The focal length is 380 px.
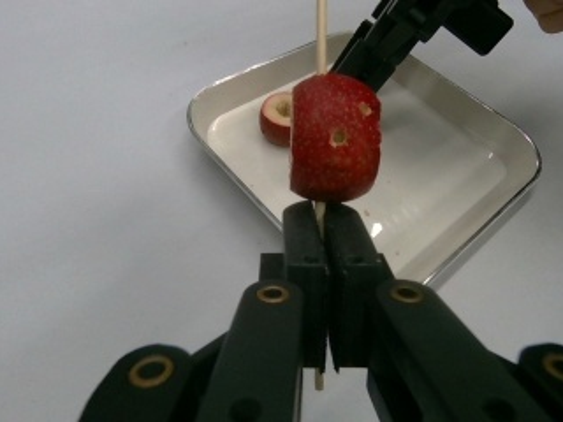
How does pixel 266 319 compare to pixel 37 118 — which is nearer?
pixel 266 319

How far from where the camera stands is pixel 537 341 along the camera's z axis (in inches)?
6.47

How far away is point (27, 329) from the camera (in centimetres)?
14.7

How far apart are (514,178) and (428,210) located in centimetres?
5.8

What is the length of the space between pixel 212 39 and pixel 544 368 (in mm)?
269

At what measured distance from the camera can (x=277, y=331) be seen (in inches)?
2.43

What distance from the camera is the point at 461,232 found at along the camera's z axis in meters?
0.19

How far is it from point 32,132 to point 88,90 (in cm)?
4.2

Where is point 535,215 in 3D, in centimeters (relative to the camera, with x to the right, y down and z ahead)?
(13.6, 0.2, 20.4)

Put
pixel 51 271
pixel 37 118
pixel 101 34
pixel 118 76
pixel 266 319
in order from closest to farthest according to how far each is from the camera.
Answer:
pixel 266 319 → pixel 51 271 → pixel 37 118 → pixel 118 76 → pixel 101 34

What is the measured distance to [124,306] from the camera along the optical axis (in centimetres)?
15.6

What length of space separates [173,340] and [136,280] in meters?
0.03

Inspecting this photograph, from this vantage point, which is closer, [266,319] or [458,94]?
[266,319]

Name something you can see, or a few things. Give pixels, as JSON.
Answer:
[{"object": "thin wooden skewer", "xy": [321, 34]}]

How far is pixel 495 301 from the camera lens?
0.17m

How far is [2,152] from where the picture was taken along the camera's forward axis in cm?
19.5

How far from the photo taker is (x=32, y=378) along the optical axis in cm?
13.8

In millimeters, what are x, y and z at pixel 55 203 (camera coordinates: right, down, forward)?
(-108, -4, 181)
